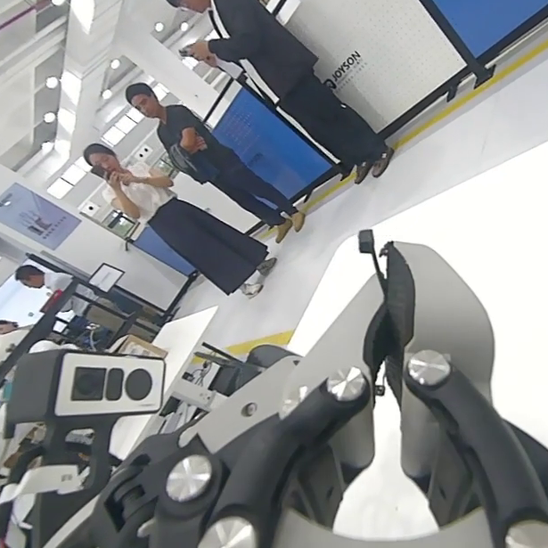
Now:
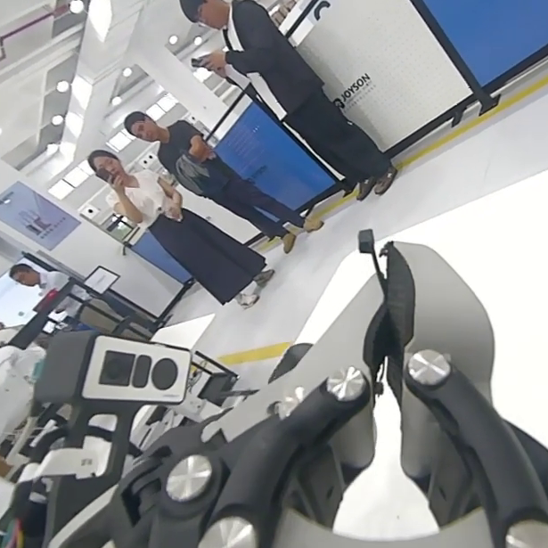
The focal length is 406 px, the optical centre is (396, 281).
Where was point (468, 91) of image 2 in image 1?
[462, 63]
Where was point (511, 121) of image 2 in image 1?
[506, 93]
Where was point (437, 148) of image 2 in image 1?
[433, 125]
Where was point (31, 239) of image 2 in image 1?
[34, 240]
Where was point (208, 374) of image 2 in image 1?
[217, 365]
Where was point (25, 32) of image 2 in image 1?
[8, 28]
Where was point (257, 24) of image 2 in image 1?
[241, 6]
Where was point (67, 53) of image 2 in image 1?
[52, 47]
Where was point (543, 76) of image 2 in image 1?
[539, 43]
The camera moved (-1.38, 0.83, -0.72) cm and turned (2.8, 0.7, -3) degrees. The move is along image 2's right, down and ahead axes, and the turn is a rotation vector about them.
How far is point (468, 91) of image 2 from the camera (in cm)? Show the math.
Match in image 1: (462, 63)
Lens distortion: small
Corrected for the turn = (462, 63) rotated by (-2.8, -0.7, 3) degrees = (466, 92)
Parallax in x = 466 - 468 = -2 px, too small to triangulate
Estimated depth ≈ 241.9 cm
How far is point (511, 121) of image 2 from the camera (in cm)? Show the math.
Match in image 1: (506, 93)
Lens distortion: small
Corrected for the turn = (506, 93) rotated by (-2.8, -0.7, 3) degrees = (507, 123)
Parallax in x = 507 - 511 = -4 px, too small to triangulate
Estimated depth ≈ 207.5 cm
